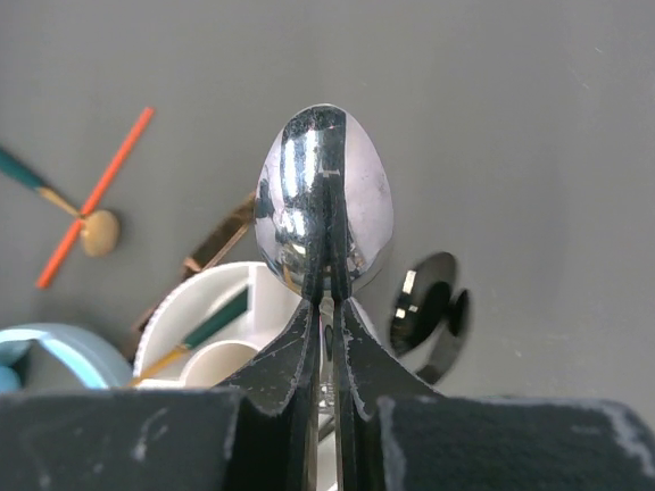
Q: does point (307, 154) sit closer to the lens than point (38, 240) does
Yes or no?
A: yes
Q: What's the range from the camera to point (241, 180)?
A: around 0.374 m
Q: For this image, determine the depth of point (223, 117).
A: around 0.382 m
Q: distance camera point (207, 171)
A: around 0.381 m
